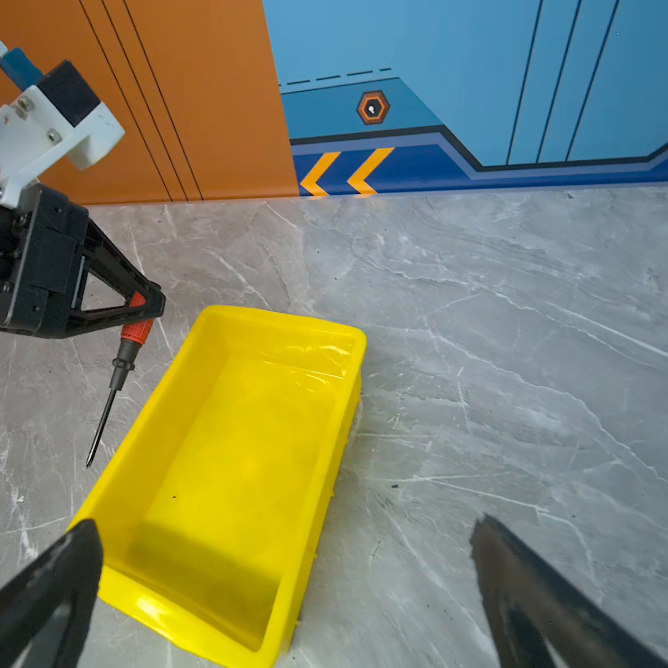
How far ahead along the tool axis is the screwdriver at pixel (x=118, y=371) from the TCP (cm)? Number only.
15.6
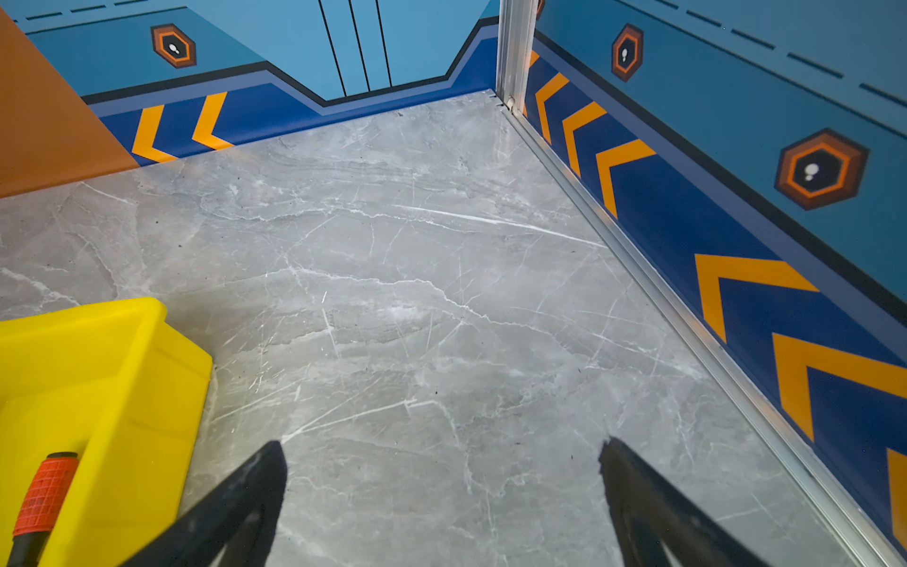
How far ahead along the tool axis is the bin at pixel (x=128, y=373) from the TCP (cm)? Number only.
8.1
